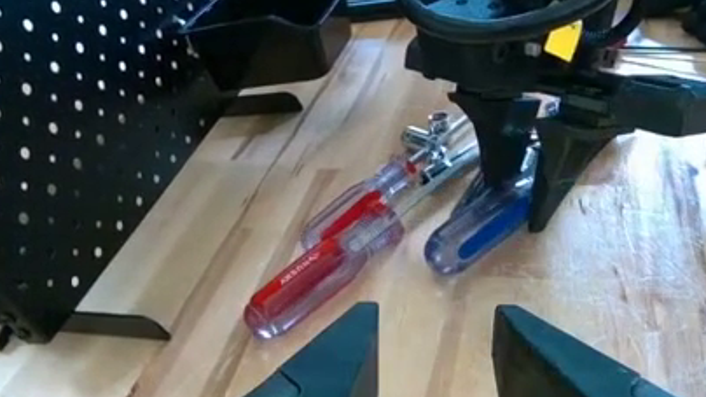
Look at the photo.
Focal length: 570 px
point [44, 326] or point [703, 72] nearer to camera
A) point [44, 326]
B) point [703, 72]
A) point [44, 326]
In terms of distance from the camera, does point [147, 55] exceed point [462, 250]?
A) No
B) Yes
B) Yes
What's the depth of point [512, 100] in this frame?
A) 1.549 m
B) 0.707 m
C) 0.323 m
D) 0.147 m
C) 0.323 m
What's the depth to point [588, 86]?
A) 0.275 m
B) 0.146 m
A) 0.275 m
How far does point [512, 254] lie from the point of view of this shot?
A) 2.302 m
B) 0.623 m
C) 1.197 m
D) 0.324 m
D) 0.324 m
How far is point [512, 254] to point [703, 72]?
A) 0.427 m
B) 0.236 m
B) 0.236 m
